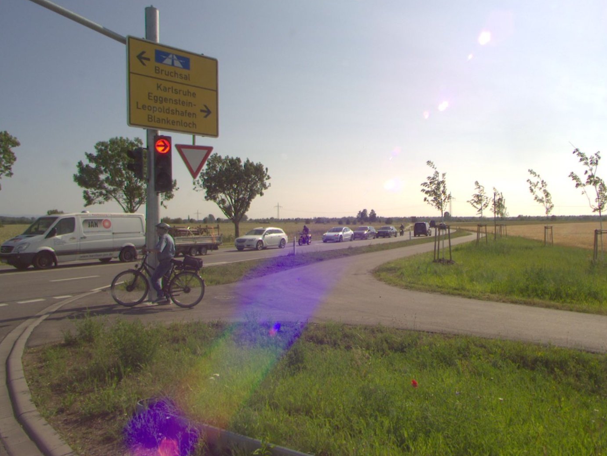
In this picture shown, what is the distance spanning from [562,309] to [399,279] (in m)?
5.68

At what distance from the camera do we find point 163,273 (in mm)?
9058

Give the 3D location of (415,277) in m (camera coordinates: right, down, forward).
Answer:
(3.59, 1.52, 13.57)

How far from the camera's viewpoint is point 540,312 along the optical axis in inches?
358

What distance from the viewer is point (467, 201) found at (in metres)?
32.8

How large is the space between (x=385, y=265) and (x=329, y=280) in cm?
583

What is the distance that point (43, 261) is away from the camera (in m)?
18.1

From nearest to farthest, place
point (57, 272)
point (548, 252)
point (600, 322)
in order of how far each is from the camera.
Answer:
point (600, 322) → point (57, 272) → point (548, 252)

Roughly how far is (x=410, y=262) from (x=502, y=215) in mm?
40775

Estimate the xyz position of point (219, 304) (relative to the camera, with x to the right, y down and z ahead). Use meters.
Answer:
(-1.81, 1.59, 9.47)

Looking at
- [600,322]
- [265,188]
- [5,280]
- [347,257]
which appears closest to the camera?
[600,322]

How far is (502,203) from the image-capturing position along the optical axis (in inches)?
2141

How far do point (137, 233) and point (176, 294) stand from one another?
44.5 ft

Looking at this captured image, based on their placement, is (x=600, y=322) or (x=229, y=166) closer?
(x=600, y=322)

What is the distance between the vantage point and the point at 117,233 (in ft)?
67.8

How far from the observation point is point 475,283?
1272cm

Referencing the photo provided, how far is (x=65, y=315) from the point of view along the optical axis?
309 inches

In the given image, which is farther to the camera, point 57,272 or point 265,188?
point 265,188

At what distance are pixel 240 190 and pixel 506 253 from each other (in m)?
30.7

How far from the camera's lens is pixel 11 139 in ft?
99.8

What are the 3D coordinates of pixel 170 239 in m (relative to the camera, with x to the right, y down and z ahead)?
(-2.73, 0.24, 9.06)

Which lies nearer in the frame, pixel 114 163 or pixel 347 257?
pixel 347 257

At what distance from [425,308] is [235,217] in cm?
4476
